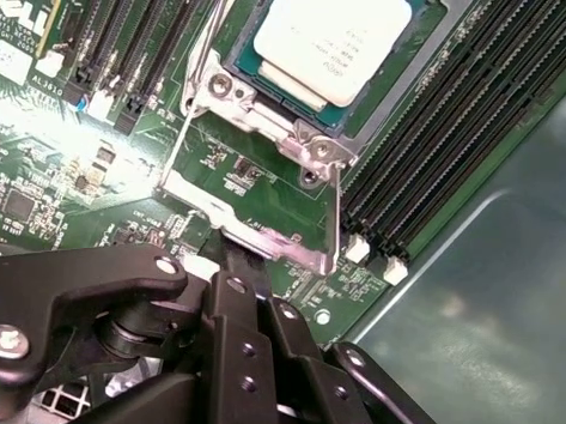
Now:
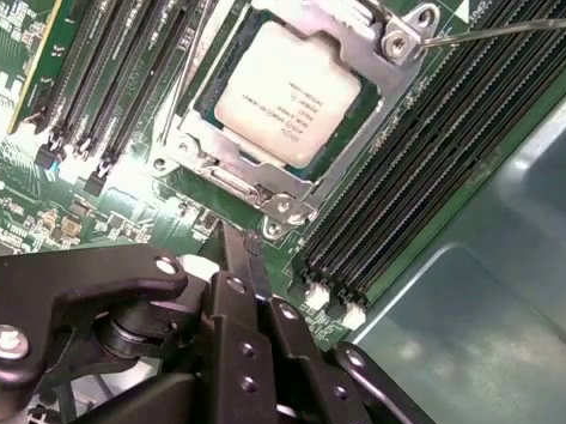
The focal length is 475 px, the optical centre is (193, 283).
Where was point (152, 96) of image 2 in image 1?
[187, 28]
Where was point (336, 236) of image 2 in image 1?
[377, 185]
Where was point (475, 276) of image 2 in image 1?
[531, 220]
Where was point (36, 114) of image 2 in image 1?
[64, 44]
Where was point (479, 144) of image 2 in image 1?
[534, 81]
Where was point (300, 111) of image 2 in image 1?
[346, 42]
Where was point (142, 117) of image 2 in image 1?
[176, 52]
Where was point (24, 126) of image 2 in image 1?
[52, 55]
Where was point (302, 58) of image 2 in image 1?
out of view
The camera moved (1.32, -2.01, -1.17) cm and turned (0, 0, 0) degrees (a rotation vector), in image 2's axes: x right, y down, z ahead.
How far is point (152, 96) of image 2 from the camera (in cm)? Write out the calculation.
In image 1: (187, 28)
Lens distortion: small
Without the rotation = (187, 28) rotated by (0, 0, 0) degrees = (187, 28)
Disparity in y = 28 − 96 = -68 px
Pixels from centre = 28 − 283 = -255 px
Depth = (focal length × move down − pixels from centre × move ahead) / disparity = (475 × (-2.01) − (-255) × (-1.17)) / (-68) = (-954.75 − 298.35) / (-68) = -1253.1 / (-68) = 18.4 cm
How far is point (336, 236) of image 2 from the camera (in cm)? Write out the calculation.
In image 1: (377, 185)
Lens distortion: small
Without the rotation = (377, 185) rotated by (0, 0, 0) degrees = (377, 185)
Disparity in y = 185 − 236 = -51 px
Pixels from centre = 185 − 283 = -98 px
Depth = (focal length × move down − pixels from centre × move ahead) / disparity = (475 × (-2.01) − (-98) × (-1.17)) / (-51) = (-954.75 − 114.66) / (-51) = -1069.41 / (-51) = 21.0 cm
